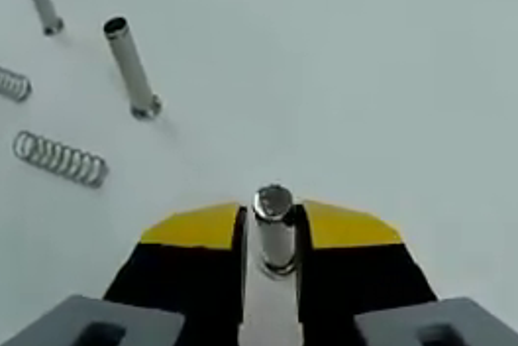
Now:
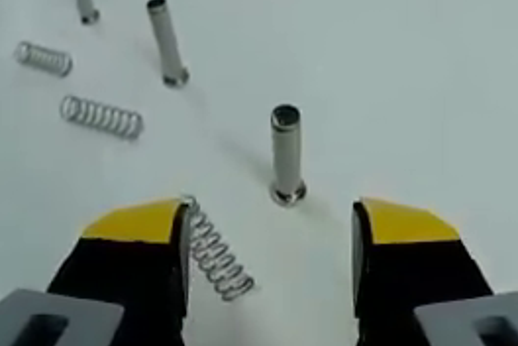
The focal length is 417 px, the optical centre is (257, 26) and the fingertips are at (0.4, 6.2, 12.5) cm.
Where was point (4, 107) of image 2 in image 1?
out of view
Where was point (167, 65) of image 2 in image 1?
[134, 95]
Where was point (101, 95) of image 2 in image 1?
[61, 129]
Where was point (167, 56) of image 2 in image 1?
[133, 84]
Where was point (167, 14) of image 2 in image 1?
[129, 38]
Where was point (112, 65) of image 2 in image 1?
[78, 83]
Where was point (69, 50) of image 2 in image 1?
[26, 73]
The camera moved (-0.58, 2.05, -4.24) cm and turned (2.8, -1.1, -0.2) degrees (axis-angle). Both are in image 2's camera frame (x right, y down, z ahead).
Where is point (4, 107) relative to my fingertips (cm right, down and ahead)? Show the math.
In image 1: out of view, so can't triangulate
Depth ≈ 24.2 cm
Right of the camera ≈ -17.1 cm
Down from the camera ≈ 5.5 cm
Offset = (right, down, depth) - fingertips = (-17.1, 5.5, 24.2) - (0.4, 6.2, 12.5) = (-17.5, -0.7, 11.7) cm
Between the fingers? no
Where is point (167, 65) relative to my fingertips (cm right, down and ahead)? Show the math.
In image 1: (134, 95)
Lens distortion: small
With the camera's turn undone = (134, 95) rotated by (-2.8, 1.1, 0.2) degrees = (141, 115)
Disparity in y = 115 - 65 = 50 px
Pixels from centre = 115 - 26 = 89 px
Depth = (focal length · move down - pixels from centre · move ahead) / disparity = (417 · 2.05 - 89 · (-4.24)) / 50 = (854.85 - (-377.36)) / 50 = 1232.21 / 50 = 24.6 cm
Right of the camera = (x - centre x) · depth / focal length = (167 - 257) · 24.6 / 417 = -5.3 cm
Down from the camera = (y - centre y) · depth / focal length = (65 - 26) · 24.6 / 417 = 2.3 cm
Offset = (right, down, depth) - fingertips = (-5.3, 2.3, 24.6) - (0.4, 6.2, 12.5) = (-5.7, -3.9, 12.1) cm
Between the fingers? no
